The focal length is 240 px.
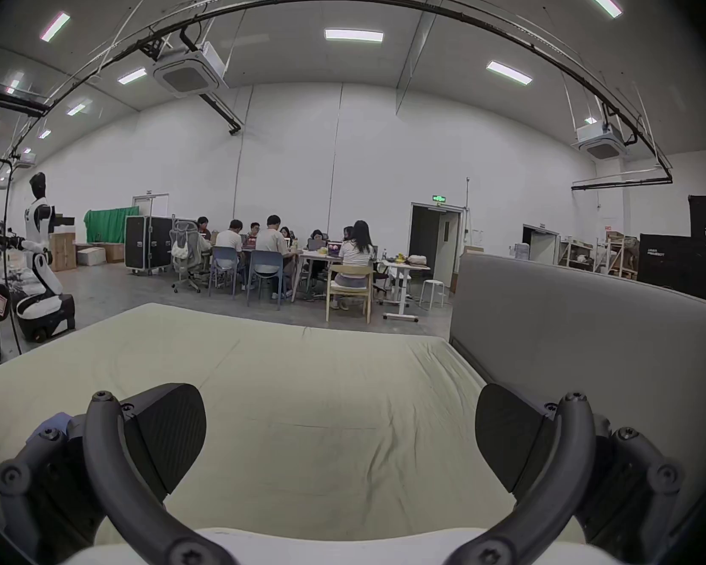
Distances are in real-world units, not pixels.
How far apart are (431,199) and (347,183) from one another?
2.215m

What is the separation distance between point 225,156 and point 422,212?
5725 millimetres

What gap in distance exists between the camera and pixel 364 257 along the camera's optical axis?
292.4 centimetres

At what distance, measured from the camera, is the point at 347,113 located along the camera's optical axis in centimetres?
537.2

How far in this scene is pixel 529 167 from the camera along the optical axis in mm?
5769

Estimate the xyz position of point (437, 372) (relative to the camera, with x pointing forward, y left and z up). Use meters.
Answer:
(0.952, -0.359, -0.383)

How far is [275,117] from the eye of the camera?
17.334 ft

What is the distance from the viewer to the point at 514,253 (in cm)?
624.2

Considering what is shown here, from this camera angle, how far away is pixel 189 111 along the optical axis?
16.412 feet

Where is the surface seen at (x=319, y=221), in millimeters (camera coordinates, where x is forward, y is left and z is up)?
(5839, 811, 1518)

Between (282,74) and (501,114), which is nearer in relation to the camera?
(282,74)

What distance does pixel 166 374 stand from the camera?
2.171 ft

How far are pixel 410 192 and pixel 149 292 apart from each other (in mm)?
6054

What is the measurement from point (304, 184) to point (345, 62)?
337.8cm

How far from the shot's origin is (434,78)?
4.530 m

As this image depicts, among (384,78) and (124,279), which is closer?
(124,279)

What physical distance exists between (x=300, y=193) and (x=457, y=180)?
4168 mm

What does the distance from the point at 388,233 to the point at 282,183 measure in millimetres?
2980

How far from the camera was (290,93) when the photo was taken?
516.8cm

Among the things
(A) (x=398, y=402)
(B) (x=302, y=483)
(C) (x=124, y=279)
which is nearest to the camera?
(B) (x=302, y=483)

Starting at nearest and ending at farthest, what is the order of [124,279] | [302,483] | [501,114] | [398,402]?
[302,483] → [398,402] → [124,279] → [501,114]

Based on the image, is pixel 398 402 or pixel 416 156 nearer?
pixel 398 402

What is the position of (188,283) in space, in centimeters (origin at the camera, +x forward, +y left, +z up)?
(380.3, 301.6, -4.8)
